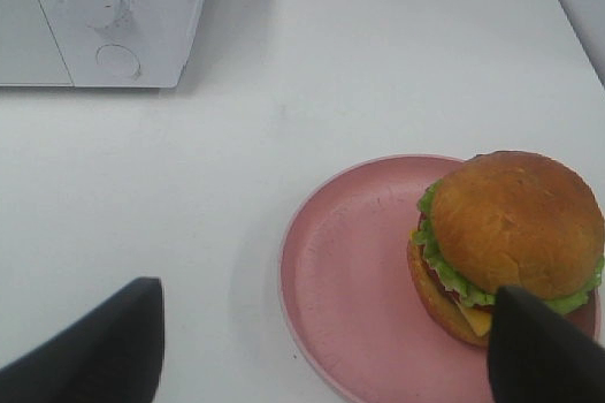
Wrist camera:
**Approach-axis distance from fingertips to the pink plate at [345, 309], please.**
about 223 mm

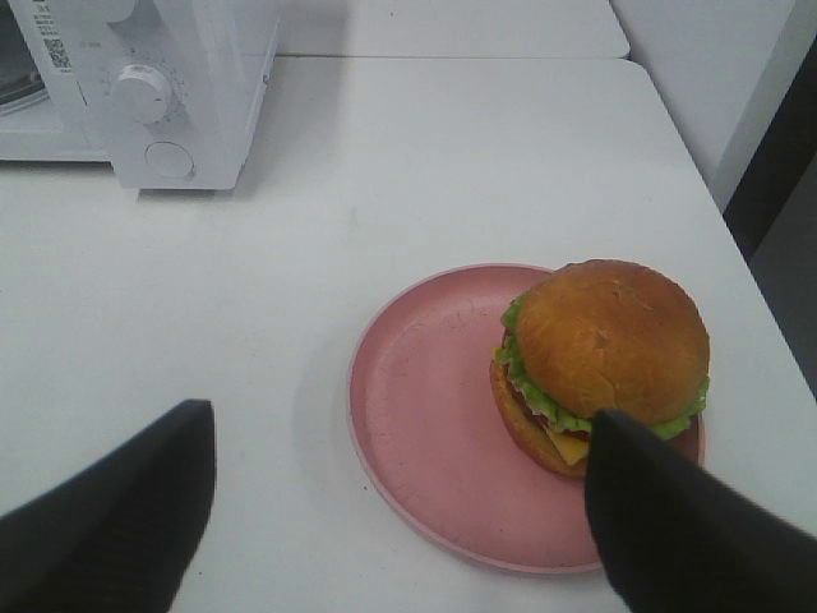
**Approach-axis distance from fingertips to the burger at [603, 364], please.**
about 163 mm

